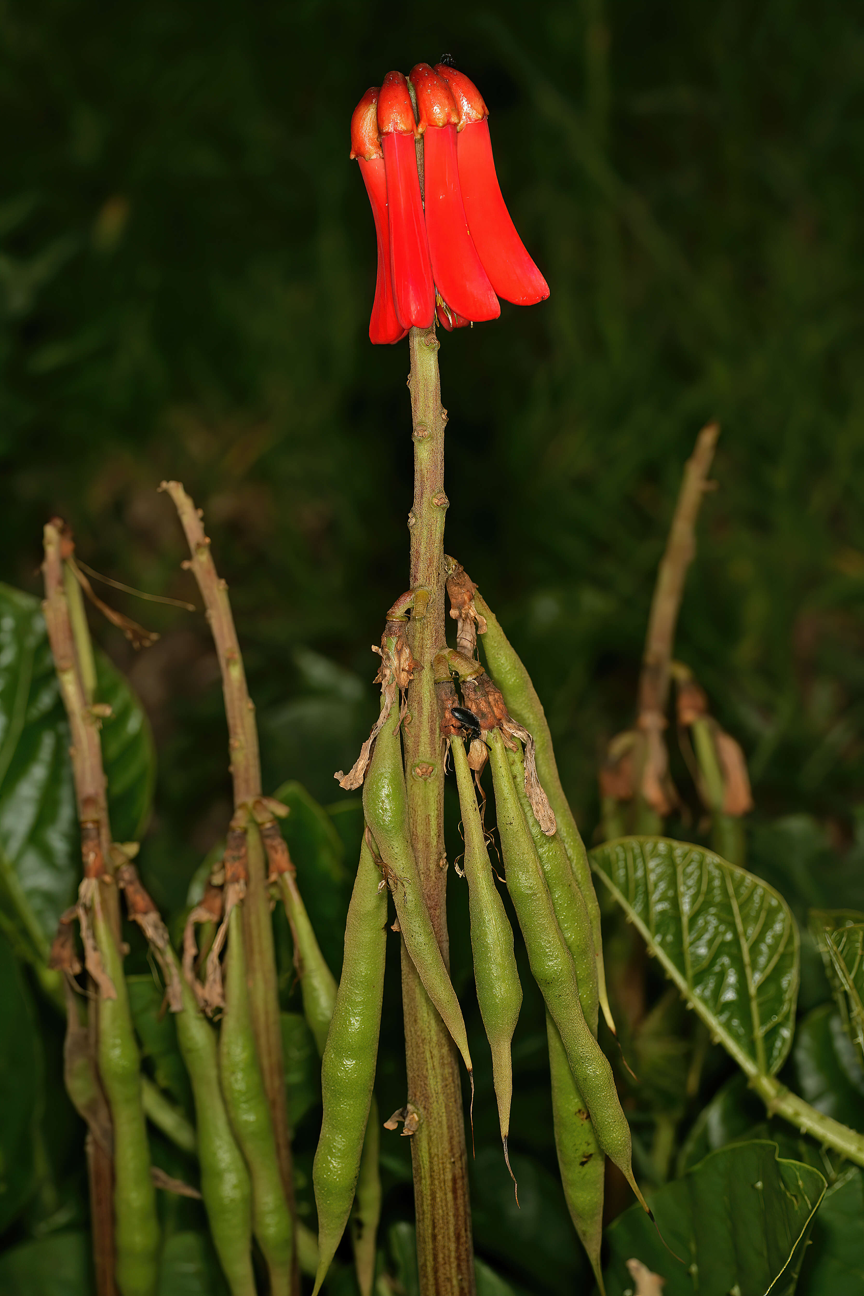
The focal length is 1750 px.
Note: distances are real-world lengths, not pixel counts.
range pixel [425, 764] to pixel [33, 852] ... 0.203 m
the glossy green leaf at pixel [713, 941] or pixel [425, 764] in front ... pixel [425, 764]
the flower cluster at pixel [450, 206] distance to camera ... 0.352 m
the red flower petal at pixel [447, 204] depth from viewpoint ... 0.352 m
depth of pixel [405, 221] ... 0.350 m
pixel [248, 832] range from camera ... 0.397 m
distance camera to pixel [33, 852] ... 0.515 m
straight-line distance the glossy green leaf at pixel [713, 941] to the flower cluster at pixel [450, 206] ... 0.204 m
